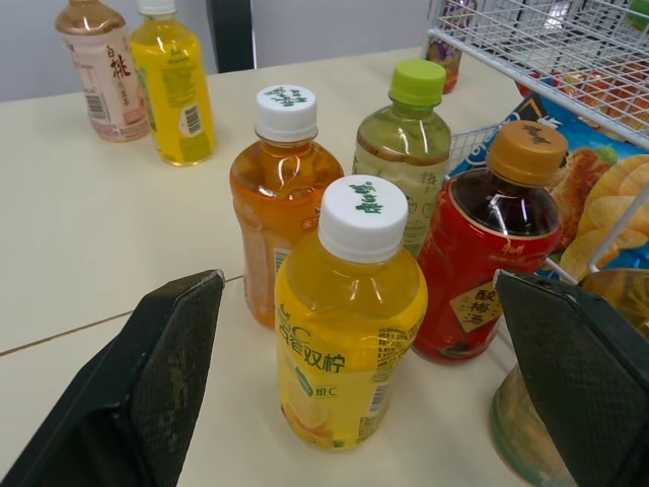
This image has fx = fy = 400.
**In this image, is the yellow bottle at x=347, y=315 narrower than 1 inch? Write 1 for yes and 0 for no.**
0

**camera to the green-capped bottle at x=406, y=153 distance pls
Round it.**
About 9 inches.

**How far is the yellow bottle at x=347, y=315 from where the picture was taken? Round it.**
About 6 inches.

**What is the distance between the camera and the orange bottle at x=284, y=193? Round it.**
About 8 inches.

